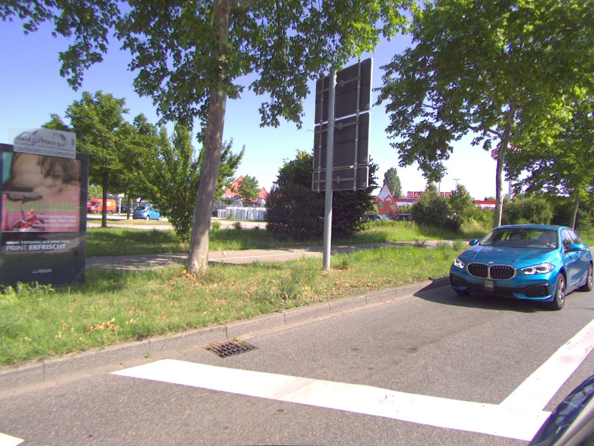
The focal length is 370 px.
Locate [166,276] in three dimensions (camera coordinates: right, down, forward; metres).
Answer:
(-2.24, 0.88, 6.23)

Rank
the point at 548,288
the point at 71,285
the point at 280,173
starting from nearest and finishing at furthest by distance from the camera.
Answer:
the point at 71,285, the point at 548,288, the point at 280,173

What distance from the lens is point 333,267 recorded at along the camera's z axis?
965cm

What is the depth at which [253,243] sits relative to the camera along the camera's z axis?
1578 centimetres

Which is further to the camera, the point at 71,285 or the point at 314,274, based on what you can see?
the point at 314,274

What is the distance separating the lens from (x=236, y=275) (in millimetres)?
7593

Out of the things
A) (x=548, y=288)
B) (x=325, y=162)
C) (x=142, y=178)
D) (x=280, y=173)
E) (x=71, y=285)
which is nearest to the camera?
(x=71, y=285)

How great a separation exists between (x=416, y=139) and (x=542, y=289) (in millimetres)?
11052

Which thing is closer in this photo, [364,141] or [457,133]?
[364,141]

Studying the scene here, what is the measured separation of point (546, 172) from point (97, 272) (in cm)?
2660

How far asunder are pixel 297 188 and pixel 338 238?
3442 millimetres

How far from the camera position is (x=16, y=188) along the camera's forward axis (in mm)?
5942

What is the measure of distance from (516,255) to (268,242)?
10569 millimetres

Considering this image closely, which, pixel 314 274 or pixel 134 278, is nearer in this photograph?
pixel 134 278

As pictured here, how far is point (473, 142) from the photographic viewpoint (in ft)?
64.2

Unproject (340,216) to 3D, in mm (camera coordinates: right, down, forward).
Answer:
(2258, -347, 19297)

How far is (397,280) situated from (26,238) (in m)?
7.18

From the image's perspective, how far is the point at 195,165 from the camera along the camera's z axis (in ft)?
46.2

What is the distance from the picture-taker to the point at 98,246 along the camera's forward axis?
459 inches

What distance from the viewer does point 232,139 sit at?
14.3 meters

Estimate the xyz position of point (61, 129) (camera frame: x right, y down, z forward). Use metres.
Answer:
(-11.58, -4.39, 17.45)

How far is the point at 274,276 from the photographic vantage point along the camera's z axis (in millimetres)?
7844

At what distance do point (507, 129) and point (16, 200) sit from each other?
1784cm
